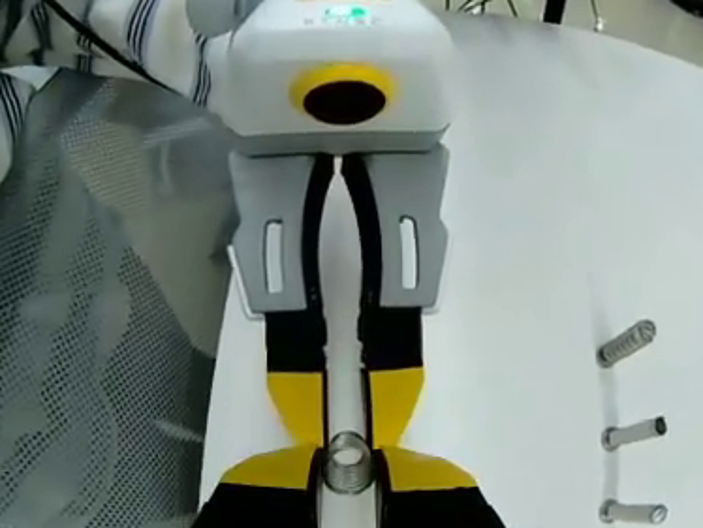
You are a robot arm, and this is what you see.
> Let me know the depth of the point at <343, 247>. Tell me briefly.
It's 29.3 centimetres away.
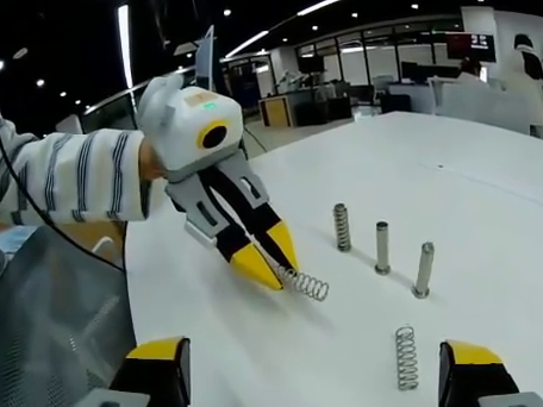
> Let me know the depth of the point at <161, 352>. Tell me briefly.
It's 8.6 centimetres away.
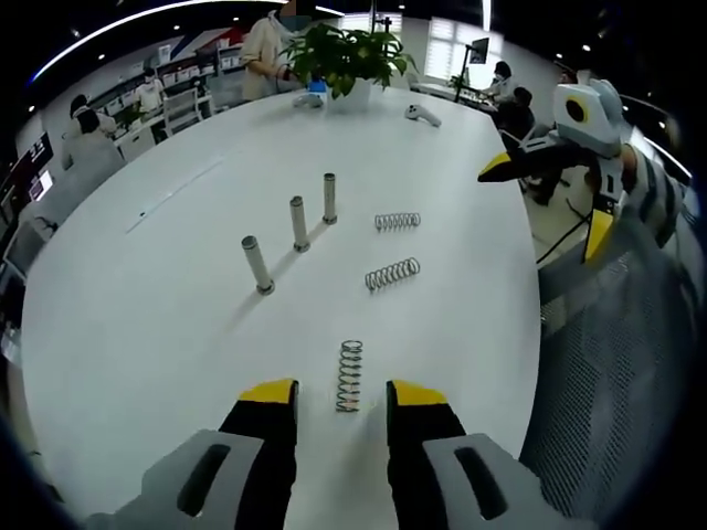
> Let me know the depth of the point at <453, 388>. Tell me briefly.
It's 15.1 centimetres away.
